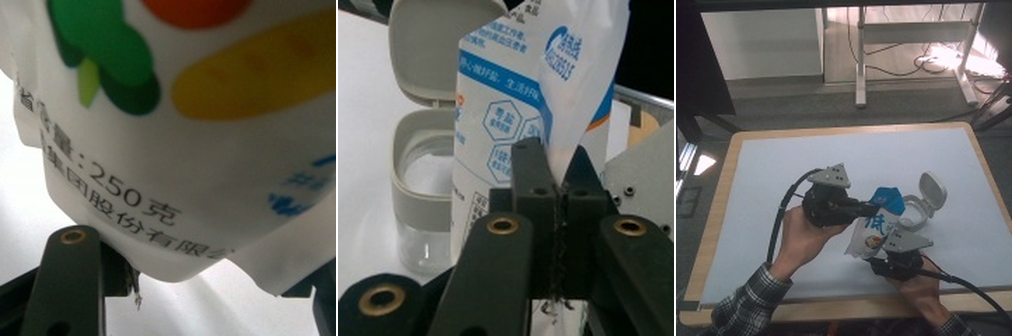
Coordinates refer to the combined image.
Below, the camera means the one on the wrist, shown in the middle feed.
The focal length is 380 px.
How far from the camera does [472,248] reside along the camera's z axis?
71 millimetres

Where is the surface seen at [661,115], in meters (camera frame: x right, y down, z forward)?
(0.617, -0.210, 1.476)

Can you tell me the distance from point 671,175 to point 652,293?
0.110m

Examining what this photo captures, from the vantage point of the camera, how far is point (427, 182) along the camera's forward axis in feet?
1.143

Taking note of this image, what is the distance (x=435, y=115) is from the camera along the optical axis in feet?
0.856

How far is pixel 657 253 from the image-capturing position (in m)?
0.068

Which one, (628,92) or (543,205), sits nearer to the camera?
(543,205)

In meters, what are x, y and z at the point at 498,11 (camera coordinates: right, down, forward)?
(-0.004, -0.092, 0.223)

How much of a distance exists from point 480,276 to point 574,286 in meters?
0.034

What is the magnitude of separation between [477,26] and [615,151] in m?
0.243

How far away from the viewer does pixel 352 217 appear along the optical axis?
313mm

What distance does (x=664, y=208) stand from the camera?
152 millimetres

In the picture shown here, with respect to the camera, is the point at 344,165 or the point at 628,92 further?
the point at 628,92

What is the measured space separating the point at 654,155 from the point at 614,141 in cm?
27.7

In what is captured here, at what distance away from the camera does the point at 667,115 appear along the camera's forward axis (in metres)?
1.483

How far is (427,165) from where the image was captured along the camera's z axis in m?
0.364

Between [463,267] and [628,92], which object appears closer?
[463,267]

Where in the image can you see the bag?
(560,58)
